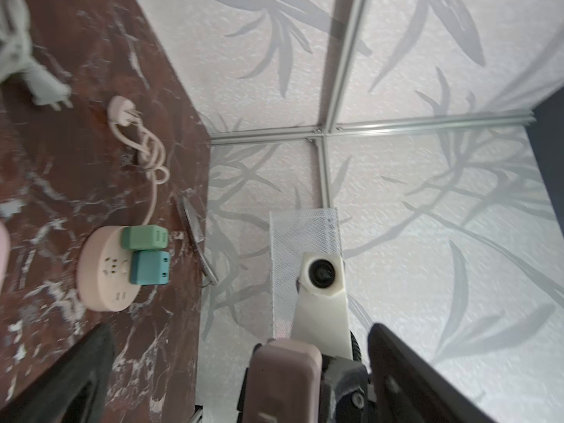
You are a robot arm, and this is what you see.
What's the round beige power strip at pixel (108, 292)'s width? Tell me briefly. 0.064 meters wide.
Identify the one closer to the camera: the plug at pixel (51, 92) or the round beige power strip at pixel (108, 292). Tell me briefly. Should be the plug.
